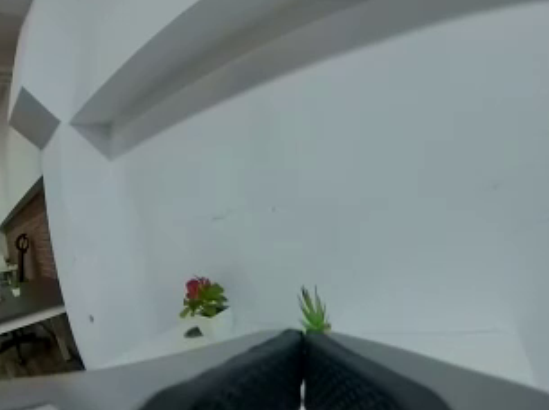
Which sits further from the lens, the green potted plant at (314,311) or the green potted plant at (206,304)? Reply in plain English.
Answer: The green potted plant at (206,304) is deeper.
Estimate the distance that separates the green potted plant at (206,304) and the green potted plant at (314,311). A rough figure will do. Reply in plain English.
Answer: About 27 cm apart.
